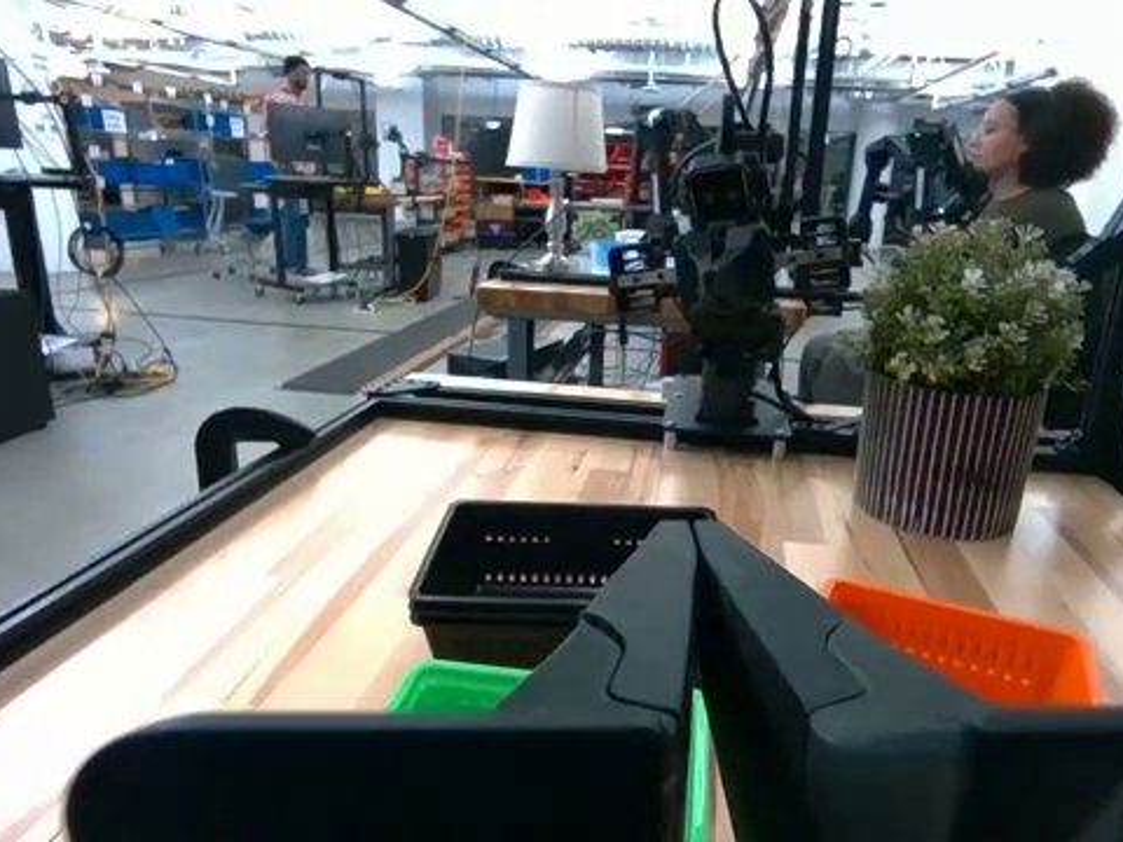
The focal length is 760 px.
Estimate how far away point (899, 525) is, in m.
0.60
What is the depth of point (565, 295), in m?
1.78
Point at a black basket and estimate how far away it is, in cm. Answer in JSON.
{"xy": [525, 557], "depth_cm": 45.0}
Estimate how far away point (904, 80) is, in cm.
418.5
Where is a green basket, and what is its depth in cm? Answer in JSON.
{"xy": [448, 686], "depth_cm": 30.7}
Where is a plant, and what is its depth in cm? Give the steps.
Location: (972, 312)
Edge pixels: (867, 297), (1081, 315)
Apparent size = √((1081 - 867)² + (315 - 297)²) = 215 px
Real size ≈ 15.1 cm
Distance from the camera = focal length × real size / apparent size = 760 × 15.1 / 215 = 53.4 cm
